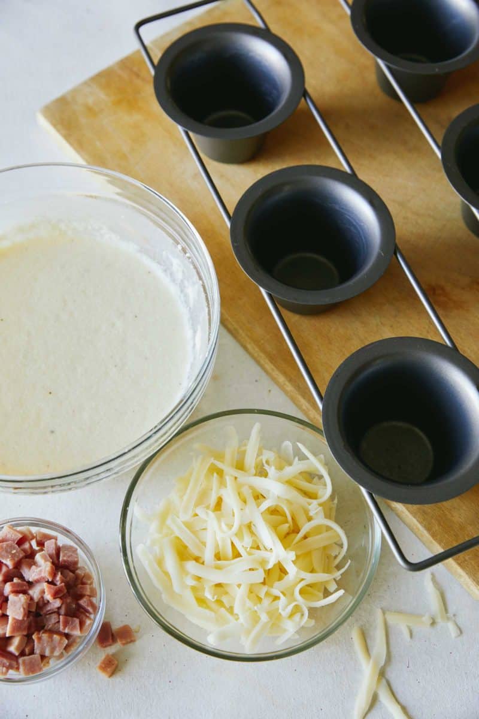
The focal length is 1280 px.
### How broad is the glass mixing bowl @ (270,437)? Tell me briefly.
Around 142 millimeters, I'd say.

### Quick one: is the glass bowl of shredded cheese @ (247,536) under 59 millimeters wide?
no

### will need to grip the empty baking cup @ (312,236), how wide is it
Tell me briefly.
Around 94 millimeters, I'd say.

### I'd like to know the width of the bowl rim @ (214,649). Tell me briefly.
My estimate is 135 millimeters.

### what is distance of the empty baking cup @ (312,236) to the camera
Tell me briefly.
Depth: 761 millimeters.

